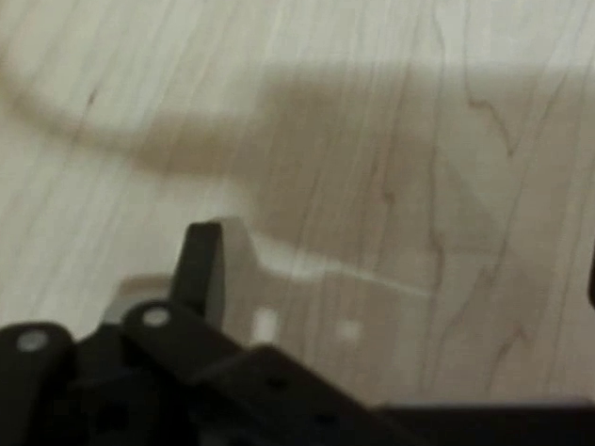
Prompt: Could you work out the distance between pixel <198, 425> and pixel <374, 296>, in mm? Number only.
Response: 81

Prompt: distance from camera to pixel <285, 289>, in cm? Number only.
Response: 16.9

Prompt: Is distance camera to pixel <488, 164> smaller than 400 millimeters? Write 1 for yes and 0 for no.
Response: 1

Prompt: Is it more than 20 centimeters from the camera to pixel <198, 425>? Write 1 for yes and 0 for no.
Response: 0

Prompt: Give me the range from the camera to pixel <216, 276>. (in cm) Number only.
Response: 13.7

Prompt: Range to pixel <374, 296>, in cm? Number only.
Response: 17.2

